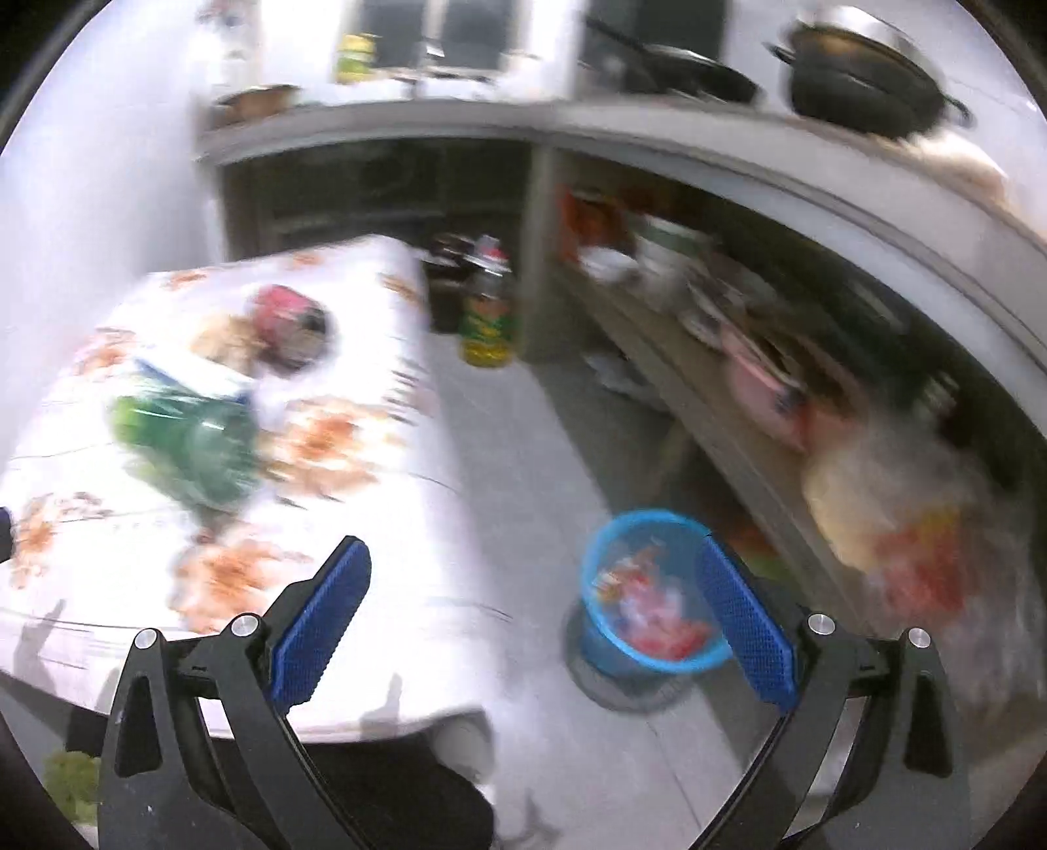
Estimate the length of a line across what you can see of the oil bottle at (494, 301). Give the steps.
Physical size ≈ 13.2 cm
Edges: (464, 301), (511, 302)
Apparent size = √((511 − 464)² + (302 − 301)²) = 47 px
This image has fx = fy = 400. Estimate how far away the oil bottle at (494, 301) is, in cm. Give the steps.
Depth = focal length × physical size ÷ apparent size = 400 × 13.2 ÷ 47 = 112.3 cm
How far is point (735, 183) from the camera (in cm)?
36.6
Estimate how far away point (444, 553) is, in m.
0.220
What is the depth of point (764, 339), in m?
0.535
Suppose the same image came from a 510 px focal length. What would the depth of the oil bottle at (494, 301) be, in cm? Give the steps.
Depth = focal length × physical size ÷ apparent size = 510 × 13.2 ÷ 47 = 143.2 cm
